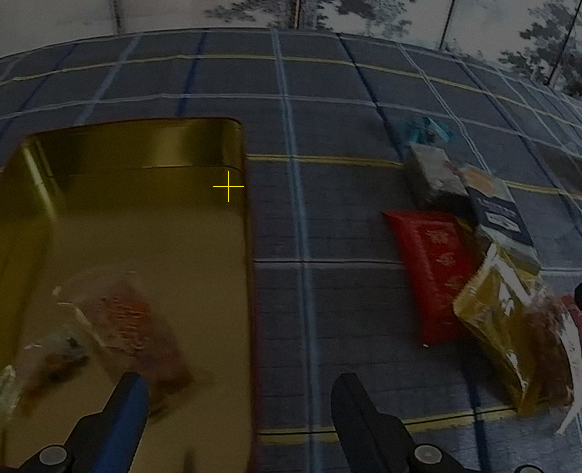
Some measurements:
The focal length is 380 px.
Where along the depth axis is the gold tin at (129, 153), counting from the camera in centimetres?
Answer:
The depth is 27.3 cm.
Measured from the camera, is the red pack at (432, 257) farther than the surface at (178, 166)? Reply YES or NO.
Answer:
NO
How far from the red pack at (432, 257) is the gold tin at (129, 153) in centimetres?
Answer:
I'd say 23.7 cm.
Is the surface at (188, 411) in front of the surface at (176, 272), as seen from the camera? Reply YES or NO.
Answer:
YES
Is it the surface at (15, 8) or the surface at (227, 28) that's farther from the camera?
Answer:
That's the surface at (15, 8).
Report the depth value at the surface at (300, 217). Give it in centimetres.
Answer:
The camera is 27.4 cm from the surface at (300, 217).
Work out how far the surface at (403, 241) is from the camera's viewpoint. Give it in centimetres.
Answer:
Close to 26.2 cm.
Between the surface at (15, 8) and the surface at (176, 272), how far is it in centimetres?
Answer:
106.2 cm
